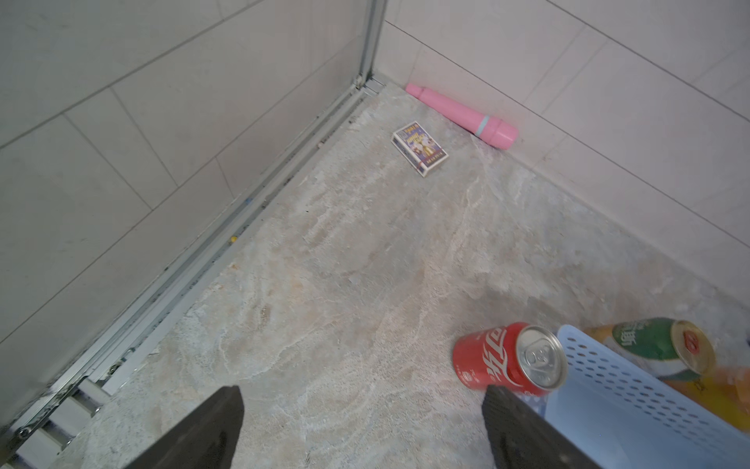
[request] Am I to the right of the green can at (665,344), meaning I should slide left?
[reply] No
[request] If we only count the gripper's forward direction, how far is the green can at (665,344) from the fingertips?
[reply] 14.8 cm
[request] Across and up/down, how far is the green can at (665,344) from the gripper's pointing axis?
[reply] Right: 33.1 cm, down: 13.1 cm
